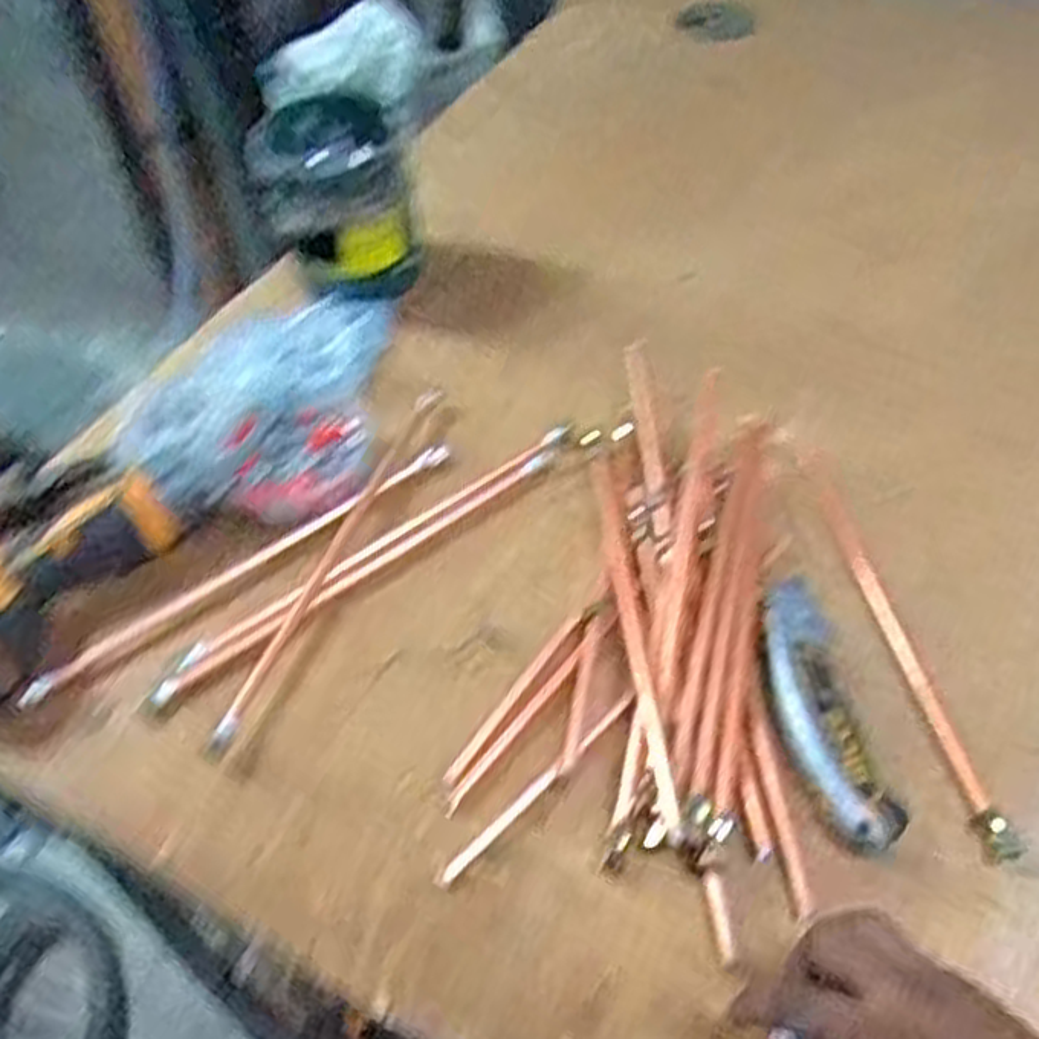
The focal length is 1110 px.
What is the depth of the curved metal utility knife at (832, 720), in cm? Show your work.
Edge pixels: (767, 588), (879, 854)
True size across the view ≈ 15.9 cm
Apparent size = √((879 − 767)² + (854 − 588)²) = 289 px
Depth = focal length × true size ÷ apparent size = 1110 × 15.9 ÷ 289 = 61.1 cm
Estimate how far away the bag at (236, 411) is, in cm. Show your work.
Edge pixels: (115, 440), (371, 440)
True size across the view ≈ 18.3 cm
Apparent size = 371 − 115 = 256 px
Depth = focal length × true size ÷ apparent size = 1110 × 18.3 ÷ 256 = 79.3 cm
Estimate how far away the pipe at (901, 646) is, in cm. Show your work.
Edge pixels: (799, 452), (1011, 860)
True size across the view ≈ 27.0 cm
Apparent size = √((1011 − 799)² + (860 − 452)²) = 460 px
Depth = focal length × true size ÷ apparent size = 1110 × 27.0 ÷ 460 = 65.2 cm
